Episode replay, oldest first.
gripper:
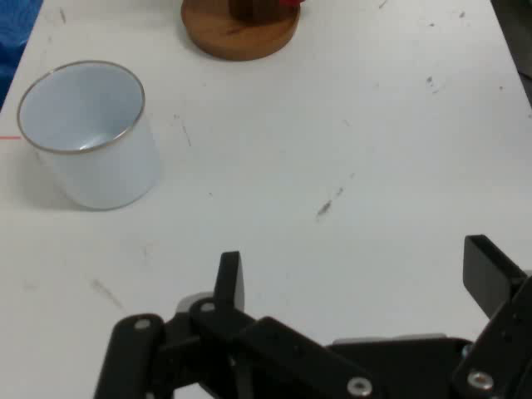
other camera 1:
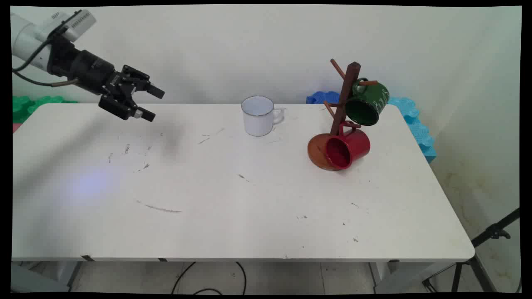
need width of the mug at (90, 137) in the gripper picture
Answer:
Around 10.1 centimeters across.
